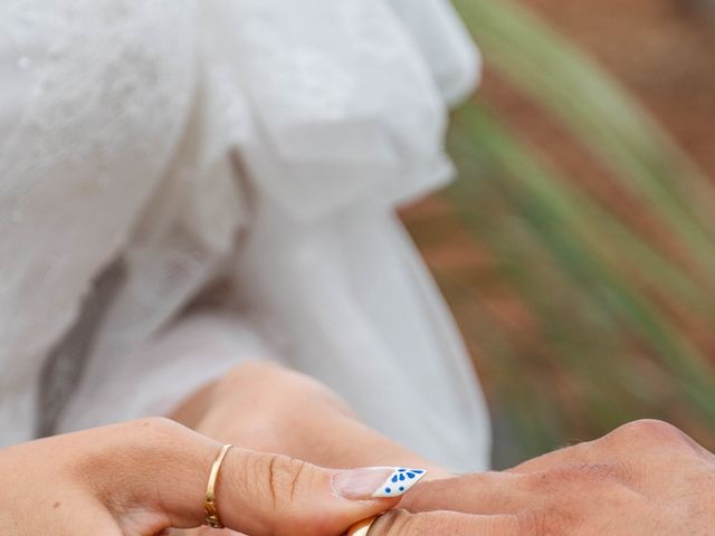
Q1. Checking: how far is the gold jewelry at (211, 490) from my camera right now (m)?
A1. 0.413

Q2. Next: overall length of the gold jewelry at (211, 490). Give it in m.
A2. 0.019

